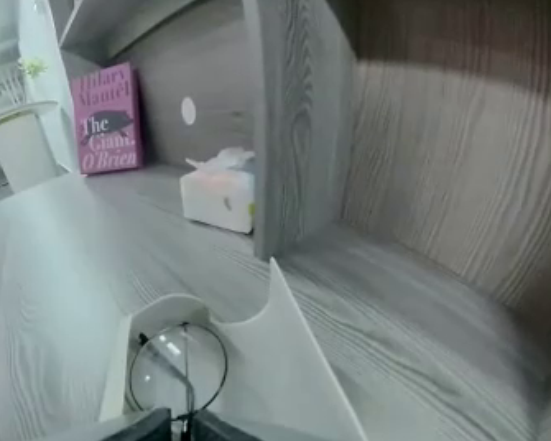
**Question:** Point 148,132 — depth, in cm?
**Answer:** Looks like 55.2 centimetres.

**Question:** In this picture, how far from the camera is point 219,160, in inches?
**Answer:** Estimated at 12.1 inches.

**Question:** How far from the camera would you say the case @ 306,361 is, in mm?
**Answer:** About 135 millimetres from the camera.

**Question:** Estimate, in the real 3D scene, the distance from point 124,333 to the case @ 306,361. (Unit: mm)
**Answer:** My estimate is 112 millimetres.

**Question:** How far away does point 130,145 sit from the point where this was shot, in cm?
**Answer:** About 50.6 centimetres.

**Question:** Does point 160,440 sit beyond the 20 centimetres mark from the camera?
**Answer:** No

